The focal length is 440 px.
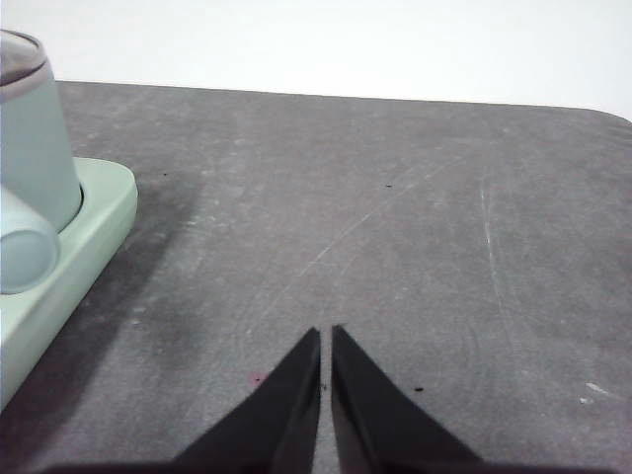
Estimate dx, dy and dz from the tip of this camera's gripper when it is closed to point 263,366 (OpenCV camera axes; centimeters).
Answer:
(-3.6, 4.7, 13.6)

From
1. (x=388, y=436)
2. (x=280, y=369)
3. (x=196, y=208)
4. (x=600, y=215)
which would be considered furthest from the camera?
(x=600, y=215)

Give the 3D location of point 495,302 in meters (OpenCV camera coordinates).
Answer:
(0.121, 0.048, 0.316)

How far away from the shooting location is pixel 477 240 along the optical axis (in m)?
0.382

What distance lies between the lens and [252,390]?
0.245 metres

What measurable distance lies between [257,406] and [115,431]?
0.180 metres

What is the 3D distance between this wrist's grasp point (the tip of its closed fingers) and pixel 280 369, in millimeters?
29

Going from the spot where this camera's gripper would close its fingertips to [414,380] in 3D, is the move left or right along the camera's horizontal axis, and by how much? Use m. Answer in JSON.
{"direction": "right", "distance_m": 0.051}

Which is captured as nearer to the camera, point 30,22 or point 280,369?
point 280,369

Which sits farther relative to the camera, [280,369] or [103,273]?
[103,273]

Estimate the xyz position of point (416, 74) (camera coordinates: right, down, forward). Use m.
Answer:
(0.141, -0.246, 0.681)

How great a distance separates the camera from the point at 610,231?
40.7 centimetres

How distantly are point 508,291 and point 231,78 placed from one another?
0.543 metres

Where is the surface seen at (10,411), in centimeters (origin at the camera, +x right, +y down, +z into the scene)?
(-16.0, 9.0, 22.6)

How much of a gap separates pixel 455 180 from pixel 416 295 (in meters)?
0.205

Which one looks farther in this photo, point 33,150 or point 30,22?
point 30,22

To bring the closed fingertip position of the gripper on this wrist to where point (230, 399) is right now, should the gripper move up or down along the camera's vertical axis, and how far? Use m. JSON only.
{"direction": "down", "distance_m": 0.058}

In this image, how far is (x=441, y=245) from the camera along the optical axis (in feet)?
1.226

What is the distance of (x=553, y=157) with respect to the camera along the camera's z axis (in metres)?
0.544

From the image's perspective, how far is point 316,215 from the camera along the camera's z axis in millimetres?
403

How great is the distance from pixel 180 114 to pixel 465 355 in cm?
49.3

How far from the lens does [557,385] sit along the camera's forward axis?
260 mm

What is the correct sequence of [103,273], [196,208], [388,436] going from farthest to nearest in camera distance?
[196,208]
[103,273]
[388,436]

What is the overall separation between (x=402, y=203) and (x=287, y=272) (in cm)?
15.2

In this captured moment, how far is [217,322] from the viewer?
0.939ft

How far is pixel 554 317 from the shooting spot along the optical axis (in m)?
0.308

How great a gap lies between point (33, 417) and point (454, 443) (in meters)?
0.235
